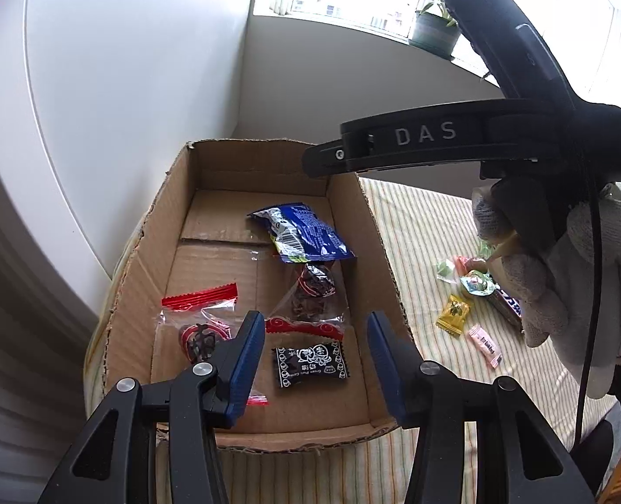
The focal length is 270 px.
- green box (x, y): no green box in view
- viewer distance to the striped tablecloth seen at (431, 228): 314 mm
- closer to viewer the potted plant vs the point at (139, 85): the point at (139, 85)
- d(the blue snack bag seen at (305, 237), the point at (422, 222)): 178 mm
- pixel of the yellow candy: (452, 314)
